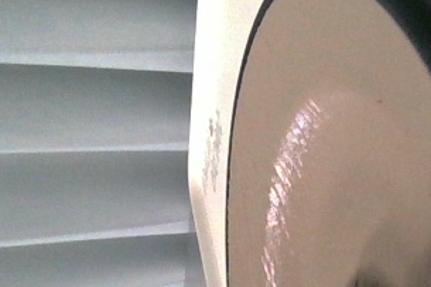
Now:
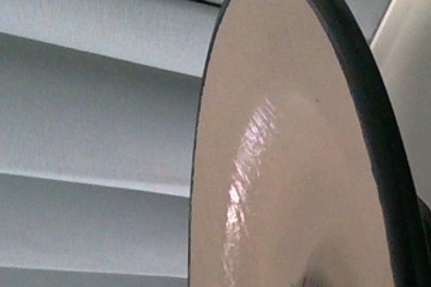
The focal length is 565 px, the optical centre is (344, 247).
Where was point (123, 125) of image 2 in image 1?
[53, 6]
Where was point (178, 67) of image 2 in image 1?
out of view
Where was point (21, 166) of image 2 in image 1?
out of view
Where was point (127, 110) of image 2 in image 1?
out of view
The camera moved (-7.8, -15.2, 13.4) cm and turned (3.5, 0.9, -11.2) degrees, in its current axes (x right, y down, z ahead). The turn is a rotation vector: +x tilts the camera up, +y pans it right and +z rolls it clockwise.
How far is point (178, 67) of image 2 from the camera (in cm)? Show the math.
Match in image 1: out of view, so can't triangulate
Depth by eye: about 34.4 cm
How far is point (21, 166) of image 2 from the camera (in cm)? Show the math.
Match in image 1: out of view, so can't triangulate
Depth by eye: about 36.8 cm
